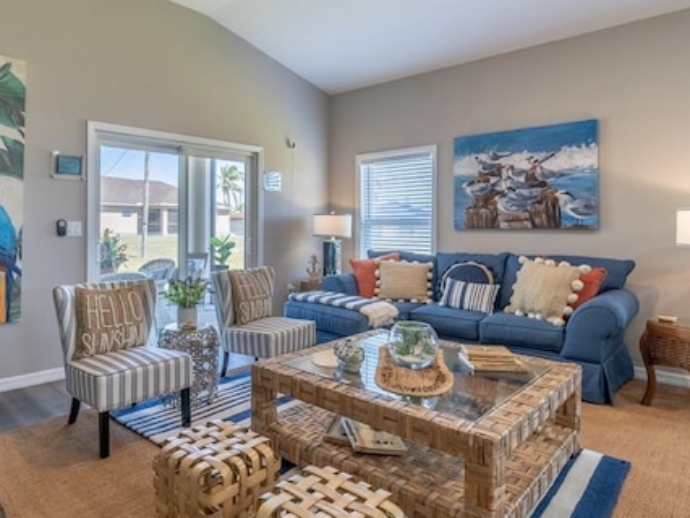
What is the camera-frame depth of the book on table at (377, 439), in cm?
219.1
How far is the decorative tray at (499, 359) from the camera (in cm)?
239.5
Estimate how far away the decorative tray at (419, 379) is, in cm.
217.2
